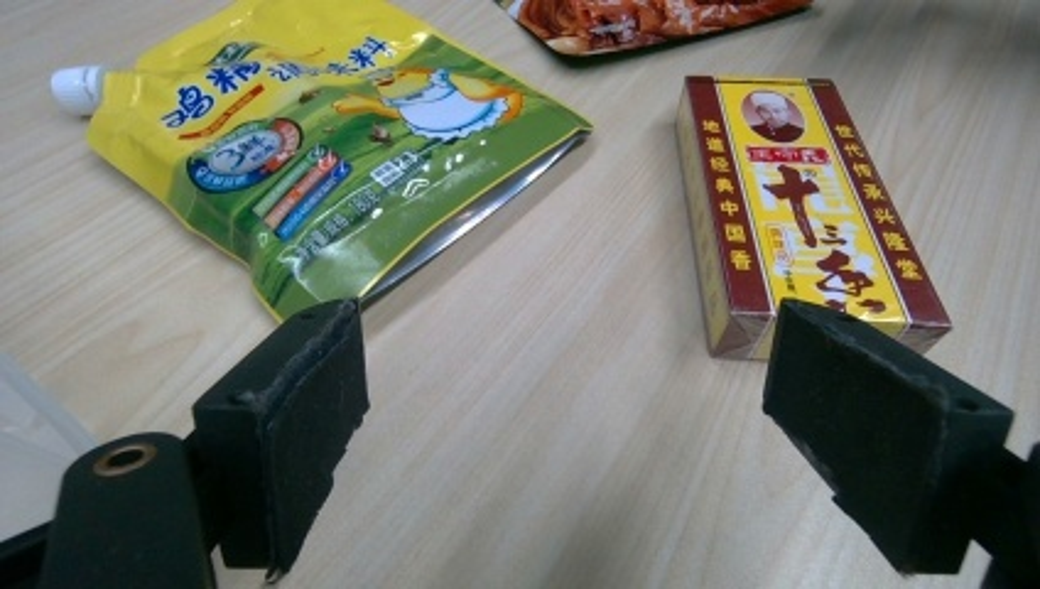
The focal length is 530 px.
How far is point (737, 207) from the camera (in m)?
0.17
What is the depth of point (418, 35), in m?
0.26
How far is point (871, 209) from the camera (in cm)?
16.6
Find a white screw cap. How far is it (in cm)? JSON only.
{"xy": [74, 79], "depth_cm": 23.0}
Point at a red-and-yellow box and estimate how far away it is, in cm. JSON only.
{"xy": [800, 231], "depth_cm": 16.1}
